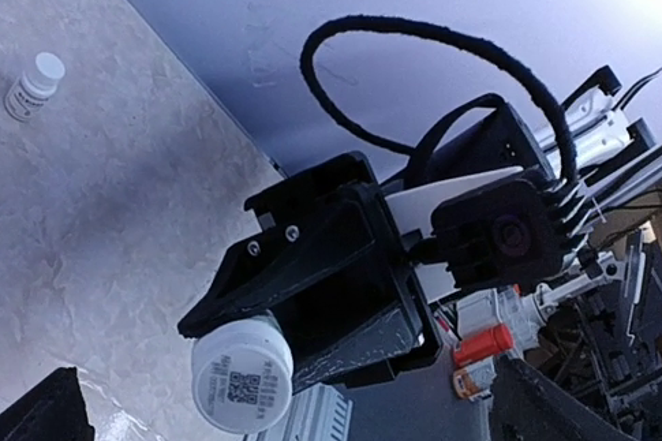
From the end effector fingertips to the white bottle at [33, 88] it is 0.350 m.
